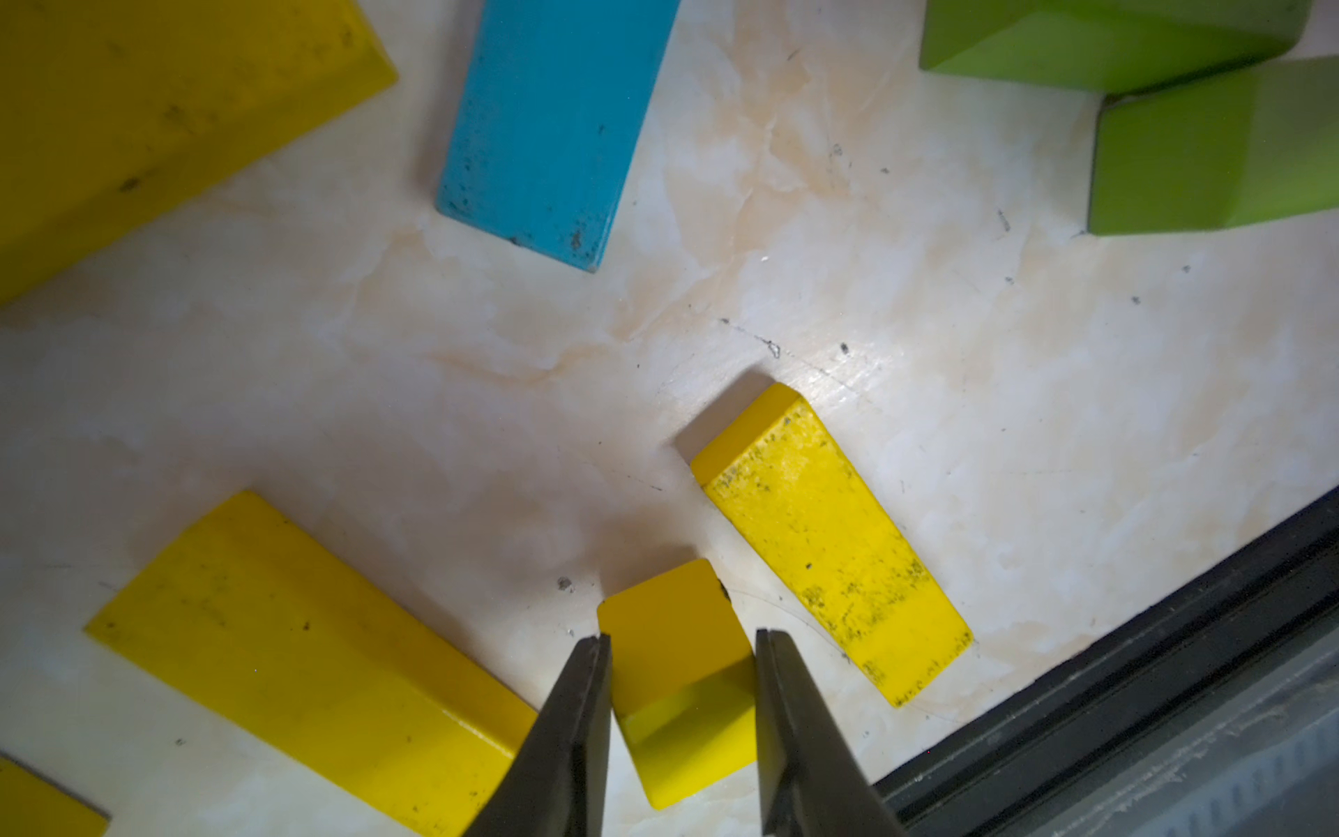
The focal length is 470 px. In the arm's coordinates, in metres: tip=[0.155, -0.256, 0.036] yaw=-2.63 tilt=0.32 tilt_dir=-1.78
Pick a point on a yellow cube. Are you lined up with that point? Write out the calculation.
Yellow cube: pixel (685, 684)
Spot straight below the gripper: (675, 665)
Gap right in the image ≈ 0.000 m
Gap up in the image ≈ 0.001 m
Image right, in the arm's axes = (cos(yaw), sin(yaw)) = (cos(-2.63), sin(-2.63)) = (-0.872, -0.490)
Image up, in the arm's axes = (-sin(yaw), cos(yaw)) = (0.490, -0.872)
Move = gap right * image right + gap up * image up = 0.000 * (-0.872, -0.490) + 0.001 * (0.490, -0.872) = (0.000, -0.001) m
Goal = tip + move = (0.155, -0.256) + (0.000, -0.001) = (0.155, -0.257) m
Distance to move = sqrt(0.000^2 + (-0.001)^2) = 0.001 m
Lined up (within 0.02 m)? 0.001 < 0.02, so yes
